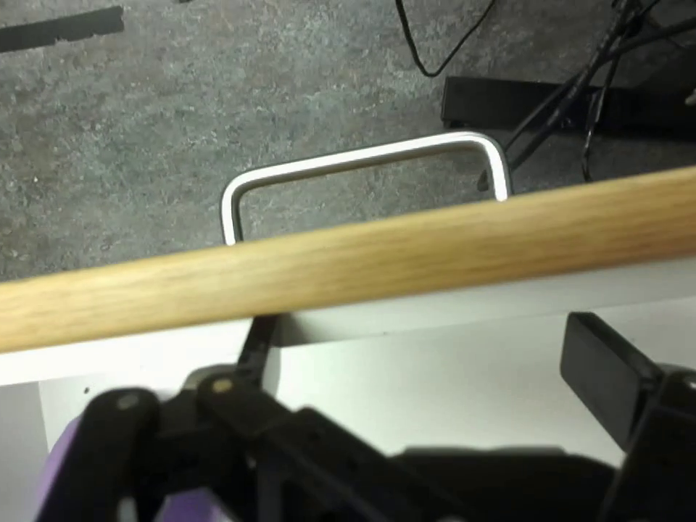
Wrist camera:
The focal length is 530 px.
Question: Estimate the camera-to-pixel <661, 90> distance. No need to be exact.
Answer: 87 centimetres

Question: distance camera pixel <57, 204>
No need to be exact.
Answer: 101 centimetres

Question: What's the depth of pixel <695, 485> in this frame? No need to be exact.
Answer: 8 centimetres

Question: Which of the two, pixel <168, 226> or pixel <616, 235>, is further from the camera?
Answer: Pixel <168, 226>

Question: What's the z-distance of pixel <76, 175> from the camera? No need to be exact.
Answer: 100 centimetres

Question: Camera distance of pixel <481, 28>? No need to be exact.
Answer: 93 centimetres

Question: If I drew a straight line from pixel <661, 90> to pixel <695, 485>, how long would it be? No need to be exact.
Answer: 96 centimetres

